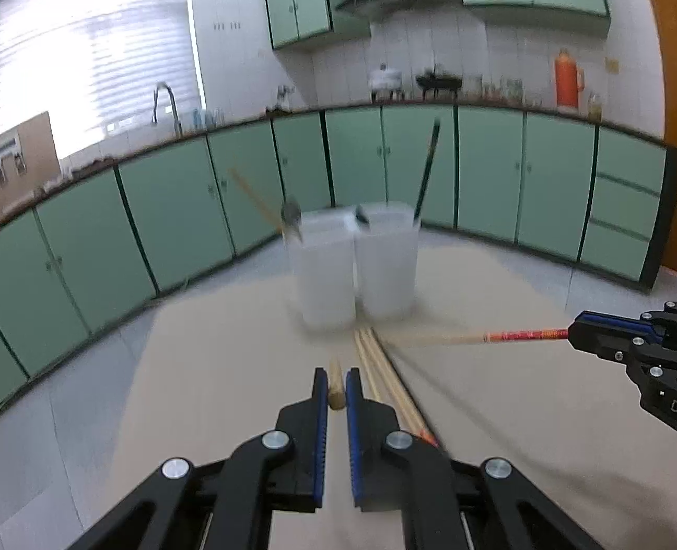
The depth of the point at (447, 113) is 4.8 ft.
The point at (342, 109) has a depth from the camera of 6.2 ft.
The point at (246, 402) sits 1.0 ft from the camera.
Of the point at (227, 222) and the point at (494, 315), the one farther from the camera is the point at (227, 222).
